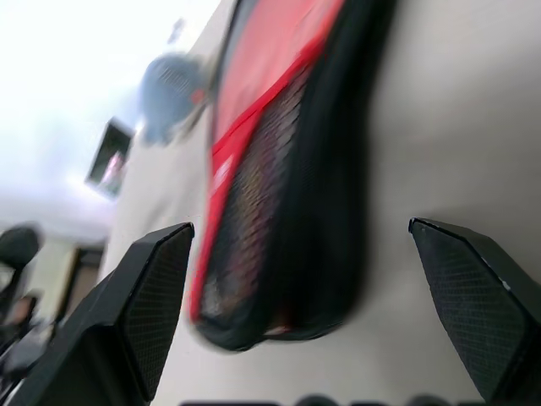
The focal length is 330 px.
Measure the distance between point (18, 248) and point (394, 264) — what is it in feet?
1.007

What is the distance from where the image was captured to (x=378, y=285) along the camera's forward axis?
0.357 ft

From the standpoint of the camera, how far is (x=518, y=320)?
60 mm

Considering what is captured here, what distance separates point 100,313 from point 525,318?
7.5 centimetres

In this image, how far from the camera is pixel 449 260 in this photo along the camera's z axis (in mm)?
82

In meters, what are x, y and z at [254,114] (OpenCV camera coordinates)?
(-0.005, -0.041, 0.158)

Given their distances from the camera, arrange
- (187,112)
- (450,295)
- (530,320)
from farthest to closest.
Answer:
(187,112), (450,295), (530,320)

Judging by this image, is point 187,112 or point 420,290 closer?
point 420,290

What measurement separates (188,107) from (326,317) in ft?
1.063

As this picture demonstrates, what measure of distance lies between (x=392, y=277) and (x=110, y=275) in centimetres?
8.2

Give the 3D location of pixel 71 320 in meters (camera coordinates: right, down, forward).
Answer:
(-0.034, 0.021, 0.059)

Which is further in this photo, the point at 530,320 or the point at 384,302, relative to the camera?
the point at 384,302

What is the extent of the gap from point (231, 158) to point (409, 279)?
10.1cm

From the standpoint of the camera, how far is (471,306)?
73 mm

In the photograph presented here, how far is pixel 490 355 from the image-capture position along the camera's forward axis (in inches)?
2.65

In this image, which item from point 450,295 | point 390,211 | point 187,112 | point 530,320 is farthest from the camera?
point 187,112

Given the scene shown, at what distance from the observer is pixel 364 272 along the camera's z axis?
0.377ft

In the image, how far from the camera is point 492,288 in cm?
6.6

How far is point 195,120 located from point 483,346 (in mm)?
372

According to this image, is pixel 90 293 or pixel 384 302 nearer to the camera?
pixel 90 293

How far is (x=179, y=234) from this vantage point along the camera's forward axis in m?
0.091

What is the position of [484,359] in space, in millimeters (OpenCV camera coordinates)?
(46, 33, 69)

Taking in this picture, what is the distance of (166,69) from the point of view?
1.150ft
